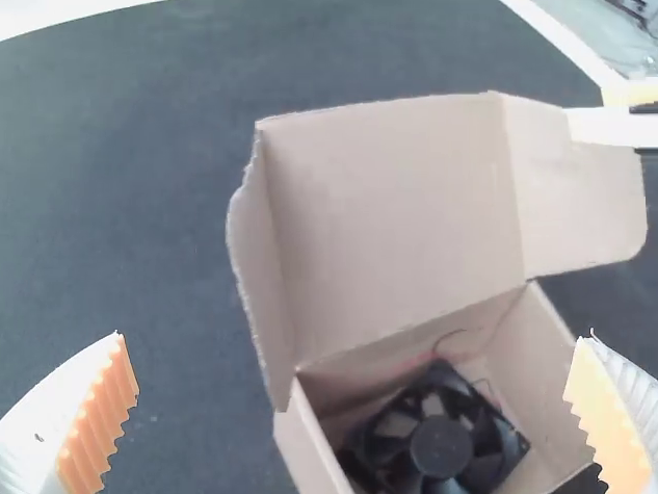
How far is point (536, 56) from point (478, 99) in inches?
22.07

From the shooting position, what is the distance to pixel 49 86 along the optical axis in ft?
1.885

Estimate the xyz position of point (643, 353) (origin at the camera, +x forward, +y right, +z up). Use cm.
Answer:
(44.6, 28.7, -9.6)

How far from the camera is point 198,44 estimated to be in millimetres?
665

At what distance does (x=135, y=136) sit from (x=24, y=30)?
369 millimetres

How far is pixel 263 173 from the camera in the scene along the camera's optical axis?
0.274 meters

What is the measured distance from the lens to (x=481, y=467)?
0.334 m

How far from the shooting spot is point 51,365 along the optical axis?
359mm

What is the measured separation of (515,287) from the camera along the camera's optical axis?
0.354 m

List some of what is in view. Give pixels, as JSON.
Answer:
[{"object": "thin wire", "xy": [441, 343]}]

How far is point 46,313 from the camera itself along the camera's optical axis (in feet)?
1.267

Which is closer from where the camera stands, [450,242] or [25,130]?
[450,242]

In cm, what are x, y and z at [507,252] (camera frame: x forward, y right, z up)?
(35.0, 11.3, -0.3)

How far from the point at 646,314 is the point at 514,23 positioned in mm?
603

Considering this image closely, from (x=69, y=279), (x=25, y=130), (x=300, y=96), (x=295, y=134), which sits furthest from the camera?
(x=300, y=96)

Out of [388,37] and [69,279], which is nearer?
[69,279]

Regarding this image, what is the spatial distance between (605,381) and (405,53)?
676 millimetres

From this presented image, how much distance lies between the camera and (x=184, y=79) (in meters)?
0.607
